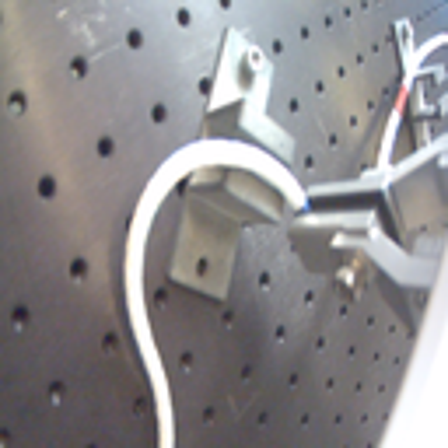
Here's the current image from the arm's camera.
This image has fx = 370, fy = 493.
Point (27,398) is 0.0 centimeters above the table.
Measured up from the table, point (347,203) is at 5.8 centimeters.
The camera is 13.1 centimeters above the table.
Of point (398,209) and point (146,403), point (398,209) is higher.
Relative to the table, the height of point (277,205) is 2.9 centimeters.
